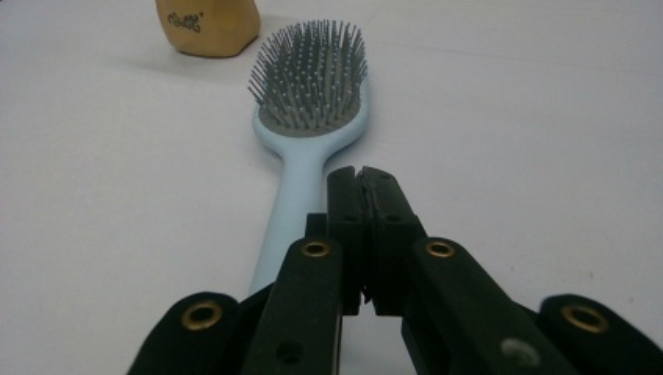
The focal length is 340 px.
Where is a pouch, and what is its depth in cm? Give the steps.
Location: (207, 27)
Edges: (163, 28), (260, 28)
Apparent size = 260 − 163 = 97 px
Physical size ≈ 8.2 cm
Depth = focal length × physical size / apparent size = 340 × 8.2 / 97 = 28.7 cm
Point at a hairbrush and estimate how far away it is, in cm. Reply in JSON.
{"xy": [308, 86], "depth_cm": 19.3}
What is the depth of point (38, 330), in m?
0.145
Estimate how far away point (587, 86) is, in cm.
22.4
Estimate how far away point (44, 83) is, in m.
0.292
